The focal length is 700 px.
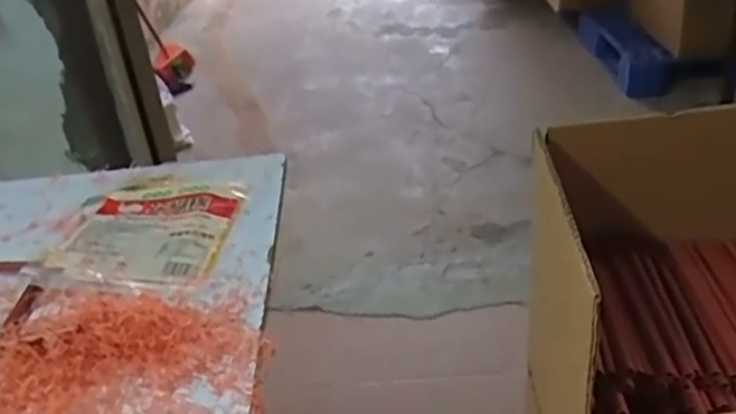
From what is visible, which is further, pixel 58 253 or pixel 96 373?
pixel 58 253

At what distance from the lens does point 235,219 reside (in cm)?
71.4

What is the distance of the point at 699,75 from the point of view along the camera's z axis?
227.3cm

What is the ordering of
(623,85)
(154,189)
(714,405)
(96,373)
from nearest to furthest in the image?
(96,373) → (714,405) → (154,189) → (623,85)

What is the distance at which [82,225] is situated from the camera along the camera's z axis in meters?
0.73

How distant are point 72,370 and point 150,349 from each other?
0.06 meters

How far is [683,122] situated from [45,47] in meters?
1.26

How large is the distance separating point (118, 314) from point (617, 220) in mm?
492

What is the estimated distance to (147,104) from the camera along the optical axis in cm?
165.9

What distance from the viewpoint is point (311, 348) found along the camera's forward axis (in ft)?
5.30

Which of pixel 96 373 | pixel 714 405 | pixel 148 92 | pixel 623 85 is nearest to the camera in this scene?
pixel 96 373

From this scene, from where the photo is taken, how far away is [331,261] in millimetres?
1824

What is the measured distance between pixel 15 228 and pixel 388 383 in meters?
0.94

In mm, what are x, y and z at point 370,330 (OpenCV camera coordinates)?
(7, 293, 1664)

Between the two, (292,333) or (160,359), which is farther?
(292,333)

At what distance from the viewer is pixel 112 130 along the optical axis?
1580 millimetres

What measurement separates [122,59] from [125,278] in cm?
106.6

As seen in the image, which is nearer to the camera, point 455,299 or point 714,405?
point 714,405

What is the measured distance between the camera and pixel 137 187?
0.78 m

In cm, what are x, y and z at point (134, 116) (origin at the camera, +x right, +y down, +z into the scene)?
(-53.8, -20.8, 161.7)

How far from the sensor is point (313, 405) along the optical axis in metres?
1.47

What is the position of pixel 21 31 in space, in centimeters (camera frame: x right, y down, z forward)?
(-70.5, -35.6, 142.7)

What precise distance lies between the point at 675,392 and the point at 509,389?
897mm
